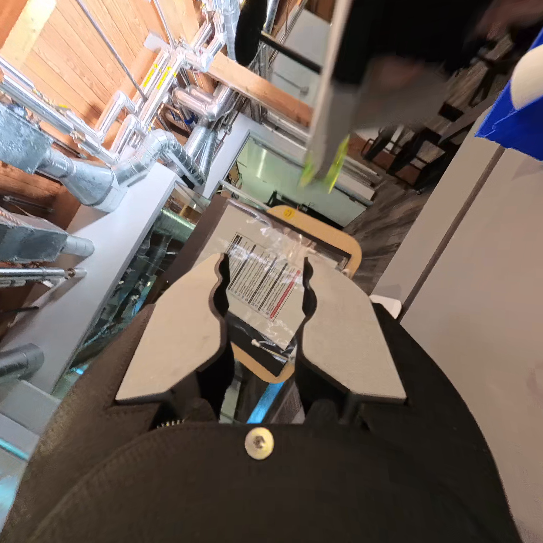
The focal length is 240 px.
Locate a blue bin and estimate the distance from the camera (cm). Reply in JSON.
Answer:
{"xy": [518, 117], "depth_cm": 32.4}

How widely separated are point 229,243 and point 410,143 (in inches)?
96.71

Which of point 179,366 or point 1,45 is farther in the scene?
point 1,45

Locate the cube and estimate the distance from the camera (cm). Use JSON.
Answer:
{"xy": [338, 157], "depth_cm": 14.8}

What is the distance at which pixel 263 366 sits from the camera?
49.5 cm

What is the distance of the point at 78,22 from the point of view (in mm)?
2088

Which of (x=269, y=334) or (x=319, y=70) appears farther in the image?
(x=319, y=70)

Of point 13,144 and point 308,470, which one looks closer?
point 308,470

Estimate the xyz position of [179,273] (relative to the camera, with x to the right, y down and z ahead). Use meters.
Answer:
(-0.225, 0.004, 0.594)

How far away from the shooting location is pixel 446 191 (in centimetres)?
59.0

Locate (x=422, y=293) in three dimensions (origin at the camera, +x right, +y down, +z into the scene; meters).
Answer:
(0.280, 0.040, 0.458)

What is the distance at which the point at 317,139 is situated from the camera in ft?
0.455

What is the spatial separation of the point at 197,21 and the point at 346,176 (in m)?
2.759

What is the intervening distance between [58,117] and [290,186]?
3723mm

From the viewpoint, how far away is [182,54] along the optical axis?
249.3 cm

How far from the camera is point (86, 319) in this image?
2.753 meters

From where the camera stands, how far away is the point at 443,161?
7.167 ft

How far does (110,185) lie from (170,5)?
1.725 m

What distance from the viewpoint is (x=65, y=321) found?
2.744m
